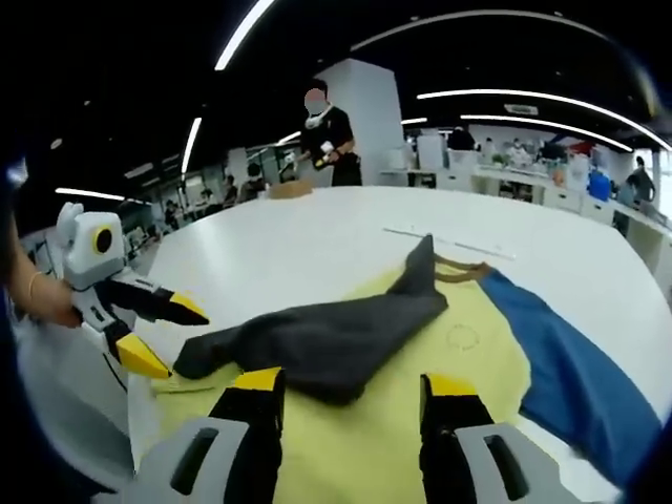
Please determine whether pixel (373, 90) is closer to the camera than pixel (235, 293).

No.

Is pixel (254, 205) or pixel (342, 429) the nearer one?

Pixel (342, 429), it seems.

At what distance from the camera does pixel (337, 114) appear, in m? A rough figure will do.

The camera is 1.4 m from pixel (337, 114).

